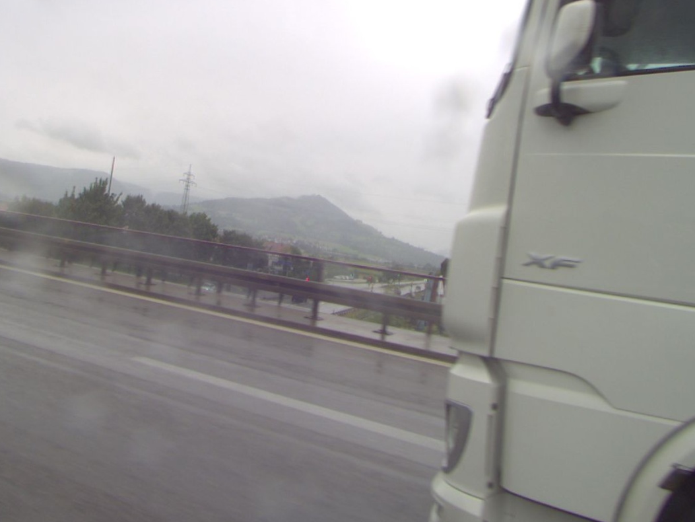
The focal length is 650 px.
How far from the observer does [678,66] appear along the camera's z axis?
7.65 feet

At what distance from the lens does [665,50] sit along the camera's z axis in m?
2.26

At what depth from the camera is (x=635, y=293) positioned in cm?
238

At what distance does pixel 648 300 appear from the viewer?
2379mm

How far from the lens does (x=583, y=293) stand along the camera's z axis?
239 cm

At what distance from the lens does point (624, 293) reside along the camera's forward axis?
7.91 ft
